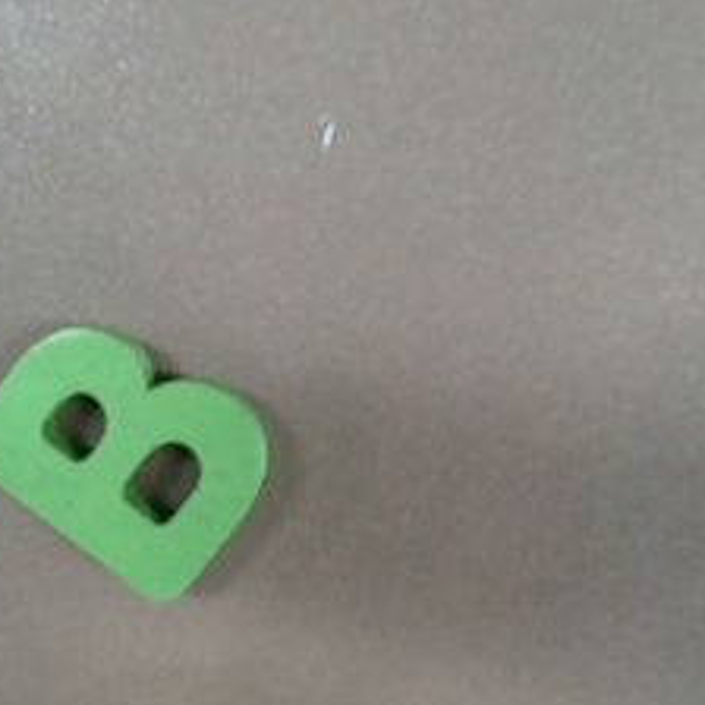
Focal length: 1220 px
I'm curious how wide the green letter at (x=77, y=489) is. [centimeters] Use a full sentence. Edge to edge, the green letter at (x=77, y=489) spans 2.2 centimetres.
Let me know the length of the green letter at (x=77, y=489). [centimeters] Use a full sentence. From one end to the other, the green letter at (x=77, y=489) is roughly 3.1 centimetres.
